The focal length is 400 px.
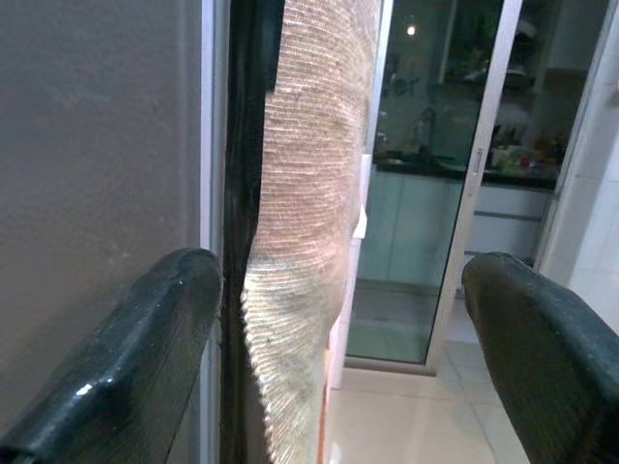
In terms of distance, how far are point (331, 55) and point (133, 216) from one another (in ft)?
0.253

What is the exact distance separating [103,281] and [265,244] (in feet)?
0.179

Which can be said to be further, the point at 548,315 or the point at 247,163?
the point at 247,163

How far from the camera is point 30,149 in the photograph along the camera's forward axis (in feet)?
0.349

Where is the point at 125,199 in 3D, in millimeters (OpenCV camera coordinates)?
(-58, -10, 122)

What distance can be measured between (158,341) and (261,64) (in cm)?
6.7

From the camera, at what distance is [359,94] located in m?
0.121

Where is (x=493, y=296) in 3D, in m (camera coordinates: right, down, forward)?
(0.040, 0.014, 0.087)

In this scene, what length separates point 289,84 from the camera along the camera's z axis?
99 mm

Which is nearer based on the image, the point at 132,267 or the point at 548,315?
the point at 548,315

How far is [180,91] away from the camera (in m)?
0.119

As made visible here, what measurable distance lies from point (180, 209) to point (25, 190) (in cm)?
4.2

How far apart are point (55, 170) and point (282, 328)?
3.20 inches

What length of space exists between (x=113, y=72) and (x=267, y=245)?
6.5 centimetres

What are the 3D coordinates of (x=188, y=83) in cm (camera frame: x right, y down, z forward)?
(-3.7, -4.4, 11.7)

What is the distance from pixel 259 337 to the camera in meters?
0.123

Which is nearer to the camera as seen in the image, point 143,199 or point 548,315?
point 548,315

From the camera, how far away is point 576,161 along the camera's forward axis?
1182mm

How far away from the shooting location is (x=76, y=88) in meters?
0.107

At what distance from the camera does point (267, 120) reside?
9.9 centimetres

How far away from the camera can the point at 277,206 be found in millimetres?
118
